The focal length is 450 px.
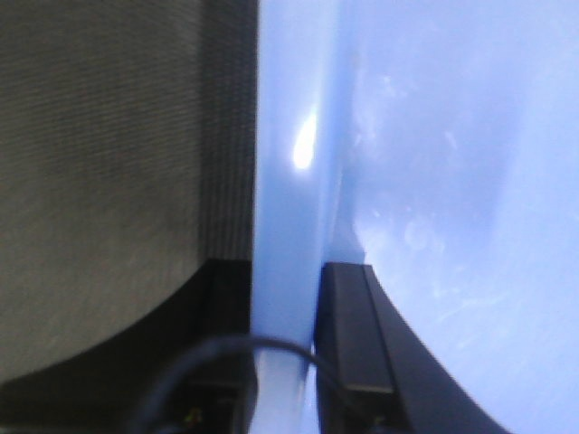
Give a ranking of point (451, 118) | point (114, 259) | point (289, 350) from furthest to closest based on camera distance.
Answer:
point (114, 259) > point (451, 118) > point (289, 350)

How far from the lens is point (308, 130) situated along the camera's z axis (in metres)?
0.082

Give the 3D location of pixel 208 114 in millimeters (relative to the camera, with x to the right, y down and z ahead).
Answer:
(-18, -21, 114)

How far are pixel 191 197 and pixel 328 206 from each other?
0.039 m

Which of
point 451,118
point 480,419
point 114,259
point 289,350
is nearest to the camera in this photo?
point 480,419

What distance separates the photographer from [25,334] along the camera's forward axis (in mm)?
143

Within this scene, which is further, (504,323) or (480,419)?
(504,323)

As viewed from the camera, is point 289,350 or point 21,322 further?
point 21,322

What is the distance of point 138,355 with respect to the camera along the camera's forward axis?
68 mm

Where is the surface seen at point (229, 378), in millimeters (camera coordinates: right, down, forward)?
(-8, 29, 71)

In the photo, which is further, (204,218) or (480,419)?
(204,218)

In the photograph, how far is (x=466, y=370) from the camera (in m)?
0.141

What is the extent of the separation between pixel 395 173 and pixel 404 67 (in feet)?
0.088

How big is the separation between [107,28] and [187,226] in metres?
0.055

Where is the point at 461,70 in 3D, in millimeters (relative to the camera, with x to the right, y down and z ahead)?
(44, -30, 108)

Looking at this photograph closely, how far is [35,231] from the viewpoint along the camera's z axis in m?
0.134

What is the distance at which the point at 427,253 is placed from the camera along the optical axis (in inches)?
4.93

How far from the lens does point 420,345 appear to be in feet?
0.258

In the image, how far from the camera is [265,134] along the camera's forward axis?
8.3 centimetres

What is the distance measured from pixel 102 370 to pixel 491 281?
108 millimetres

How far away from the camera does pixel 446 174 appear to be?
11.7 centimetres

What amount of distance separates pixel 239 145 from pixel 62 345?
90 millimetres
